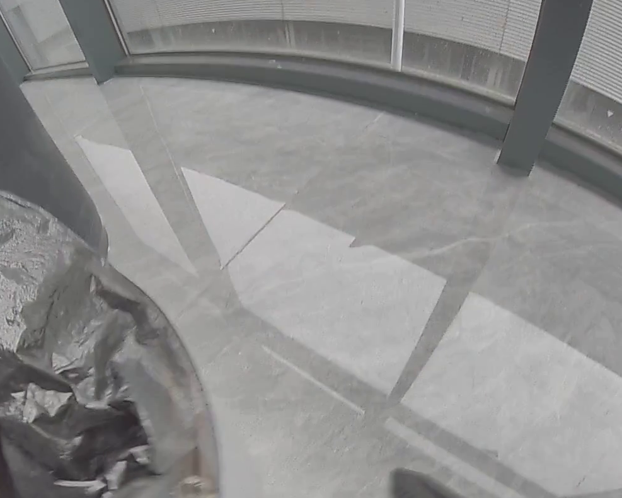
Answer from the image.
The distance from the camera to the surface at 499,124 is 615 mm.
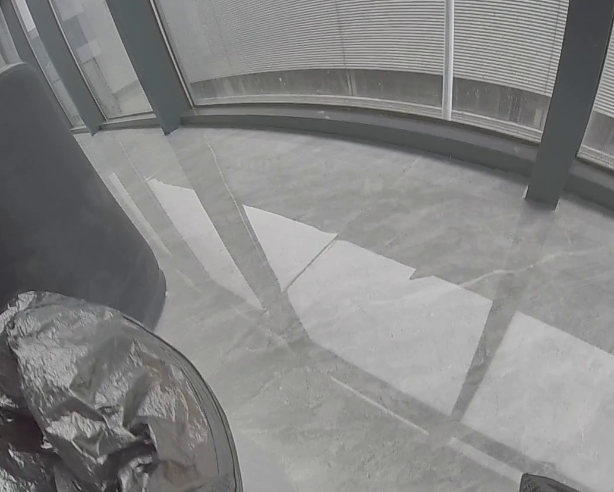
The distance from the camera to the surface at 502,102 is 600 mm.
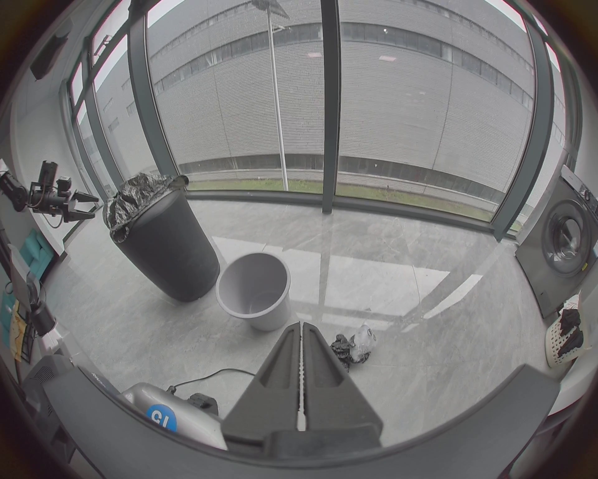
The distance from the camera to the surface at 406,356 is 440 mm.
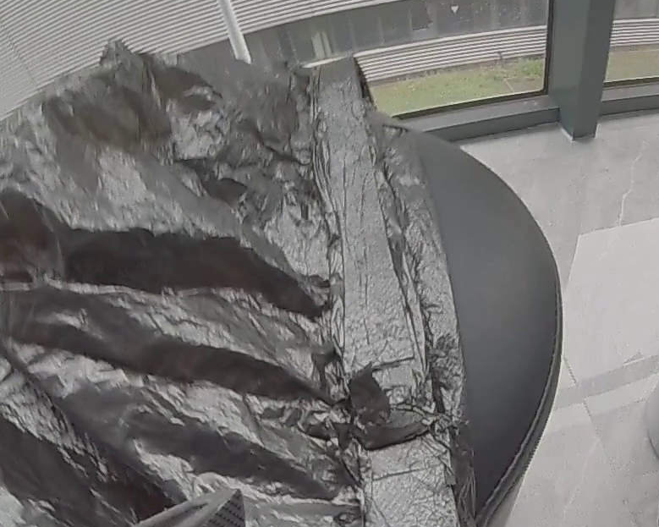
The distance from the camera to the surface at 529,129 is 982 mm.
